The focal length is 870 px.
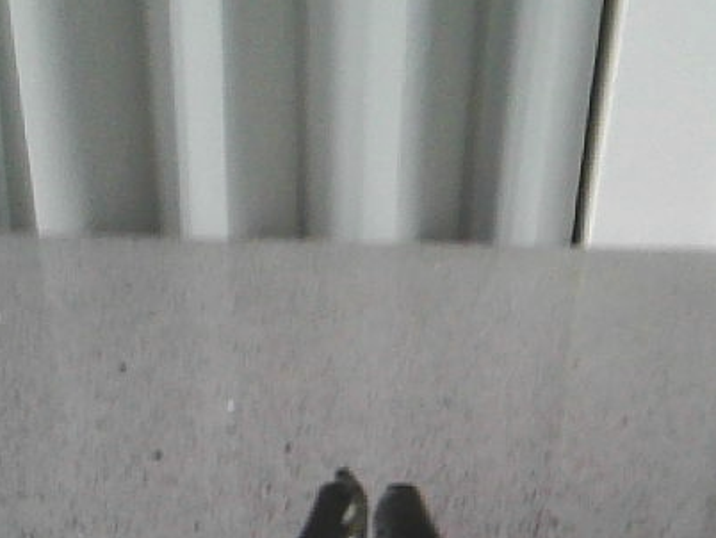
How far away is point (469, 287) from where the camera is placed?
0.594 m

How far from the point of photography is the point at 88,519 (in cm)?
35.5

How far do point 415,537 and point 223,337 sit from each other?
0.430 meters

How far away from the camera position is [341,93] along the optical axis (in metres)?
0.657

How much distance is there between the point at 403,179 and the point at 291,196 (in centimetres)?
9.2

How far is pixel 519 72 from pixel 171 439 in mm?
379

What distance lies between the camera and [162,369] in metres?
0.476

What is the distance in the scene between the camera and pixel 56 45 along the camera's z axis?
0.641 m

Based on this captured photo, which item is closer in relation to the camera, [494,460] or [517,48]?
[494,460]

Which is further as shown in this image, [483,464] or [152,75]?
[152,75]

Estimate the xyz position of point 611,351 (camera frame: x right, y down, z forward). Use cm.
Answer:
(14.9, 4.9, 50.9)

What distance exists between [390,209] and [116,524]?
0.377 metres

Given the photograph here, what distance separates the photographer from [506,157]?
666 mm

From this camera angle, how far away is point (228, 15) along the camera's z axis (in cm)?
62.3

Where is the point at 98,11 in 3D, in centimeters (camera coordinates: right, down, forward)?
(-18.5, -18.4, 64.0)

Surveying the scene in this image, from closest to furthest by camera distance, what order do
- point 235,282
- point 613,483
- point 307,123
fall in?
point 613,483 → point 235,282 → point 307,123

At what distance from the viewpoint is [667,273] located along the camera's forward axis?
62.5cm

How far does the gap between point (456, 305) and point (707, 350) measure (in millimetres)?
154

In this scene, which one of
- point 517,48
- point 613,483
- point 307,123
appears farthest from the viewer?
point 307,123

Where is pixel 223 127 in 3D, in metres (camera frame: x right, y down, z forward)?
(-0.099, -0.104, 0.650)

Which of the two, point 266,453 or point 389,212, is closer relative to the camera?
point 266,453

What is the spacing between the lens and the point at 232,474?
1.264ft

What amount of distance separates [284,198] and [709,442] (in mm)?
382
